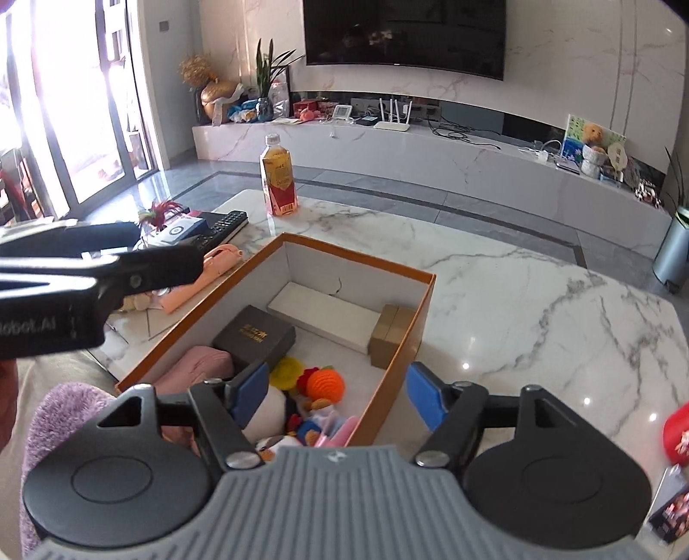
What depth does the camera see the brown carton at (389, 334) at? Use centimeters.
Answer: 36.8
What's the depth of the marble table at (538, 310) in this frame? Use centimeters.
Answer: 47.1
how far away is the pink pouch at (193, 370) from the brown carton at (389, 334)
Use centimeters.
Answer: 22.2
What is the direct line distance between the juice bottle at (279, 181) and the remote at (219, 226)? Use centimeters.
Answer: 15.9
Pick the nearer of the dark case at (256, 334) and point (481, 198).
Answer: dark case at (256, 334)
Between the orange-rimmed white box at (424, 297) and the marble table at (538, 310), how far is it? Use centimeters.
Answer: 27.8
